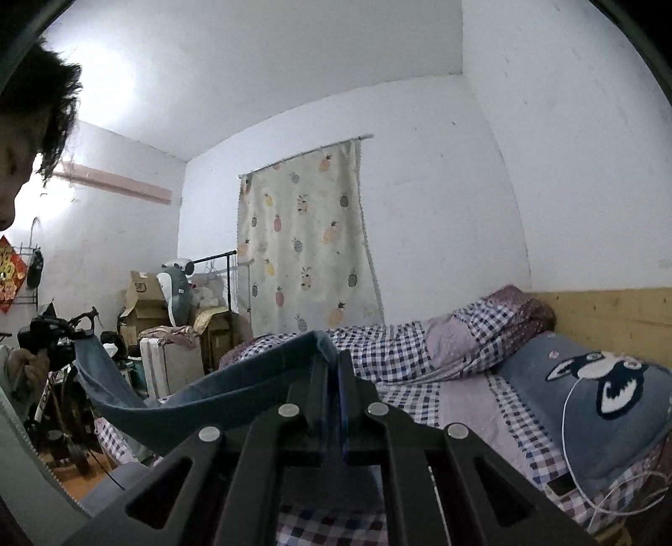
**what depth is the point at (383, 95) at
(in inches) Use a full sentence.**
The distance from the camera to the point at (383, 95) is 68 in.

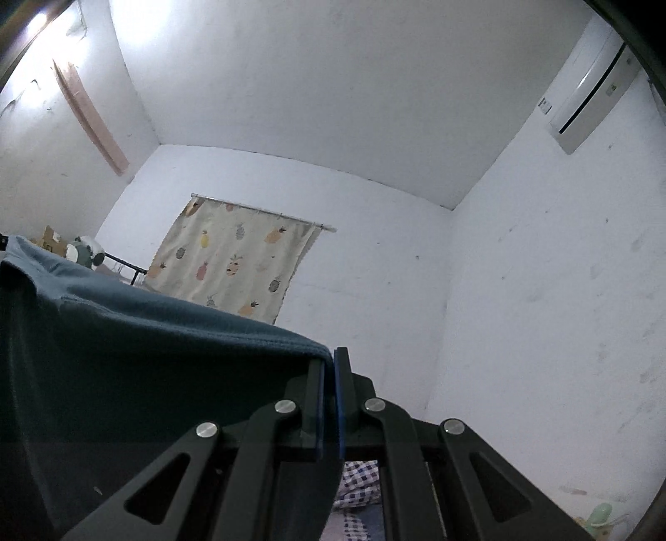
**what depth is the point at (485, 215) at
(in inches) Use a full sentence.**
The distance from the camera to the point at (485, 215) is 62 in.

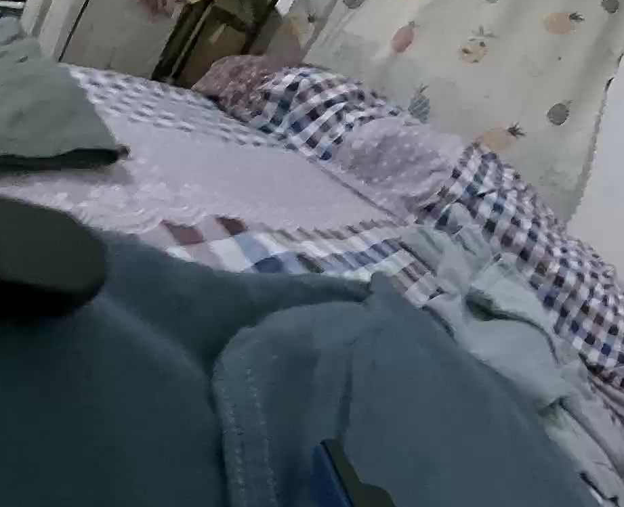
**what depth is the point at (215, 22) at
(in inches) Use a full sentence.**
The distance from the camera to the point at (215, 22) is 49 in.

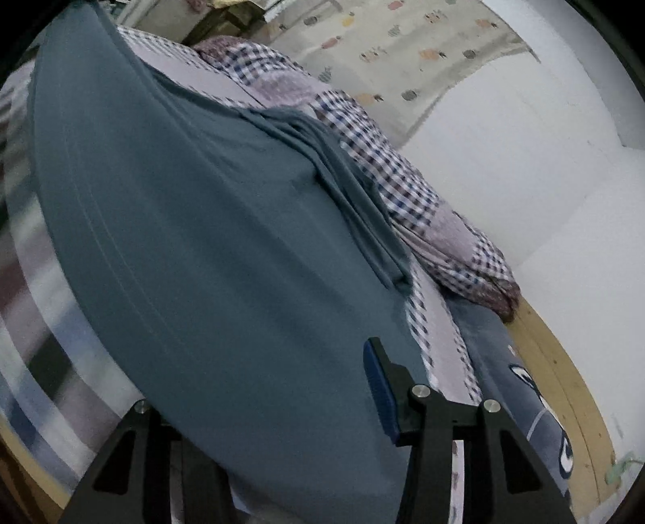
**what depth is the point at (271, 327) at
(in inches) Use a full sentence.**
The distance from the camera to the point at (271, 327) is 6 in.

